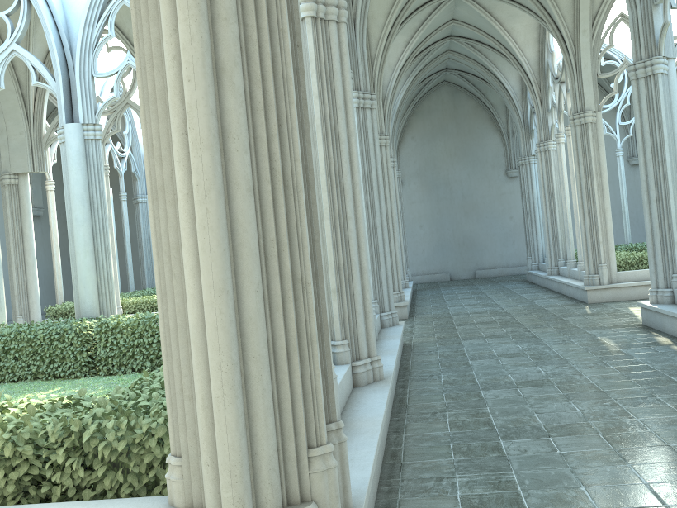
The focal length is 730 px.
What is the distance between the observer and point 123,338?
11036mm

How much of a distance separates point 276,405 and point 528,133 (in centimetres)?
2174

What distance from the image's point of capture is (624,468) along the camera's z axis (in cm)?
492

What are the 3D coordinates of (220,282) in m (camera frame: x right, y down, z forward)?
(-0.48, 0.11, 2.98)

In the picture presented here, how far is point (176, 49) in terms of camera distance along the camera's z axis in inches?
121

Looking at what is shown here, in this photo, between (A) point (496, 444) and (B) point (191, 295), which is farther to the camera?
(A) point (496, 444)

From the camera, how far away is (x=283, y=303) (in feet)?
10.4

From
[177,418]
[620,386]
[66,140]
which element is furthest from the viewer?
[66,140]

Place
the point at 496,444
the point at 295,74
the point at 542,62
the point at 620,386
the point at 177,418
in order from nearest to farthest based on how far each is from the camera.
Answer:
the point at 177,418
the point at 295,74
the point at 496,444
the point at 620,386
the point at 542,62

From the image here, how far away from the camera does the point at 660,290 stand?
36.2ft

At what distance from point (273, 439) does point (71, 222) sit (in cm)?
1001

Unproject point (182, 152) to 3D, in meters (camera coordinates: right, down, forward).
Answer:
(-0.65, -0.43, 3.07)

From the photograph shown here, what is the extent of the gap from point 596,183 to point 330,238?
1034 cm

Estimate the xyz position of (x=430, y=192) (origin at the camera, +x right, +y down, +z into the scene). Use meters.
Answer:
(3.62, -2.43, 28.64)

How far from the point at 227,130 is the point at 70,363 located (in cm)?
905

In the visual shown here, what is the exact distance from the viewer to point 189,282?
10.1 feet

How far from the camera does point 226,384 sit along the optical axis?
9.77 feet

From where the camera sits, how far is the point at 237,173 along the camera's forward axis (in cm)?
305

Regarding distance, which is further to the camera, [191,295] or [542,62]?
[542,62]

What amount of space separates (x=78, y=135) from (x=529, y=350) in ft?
25.6

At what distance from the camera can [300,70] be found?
3.62m

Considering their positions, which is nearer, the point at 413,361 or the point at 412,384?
the point at 412,384

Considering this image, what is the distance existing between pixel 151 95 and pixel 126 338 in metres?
8.53
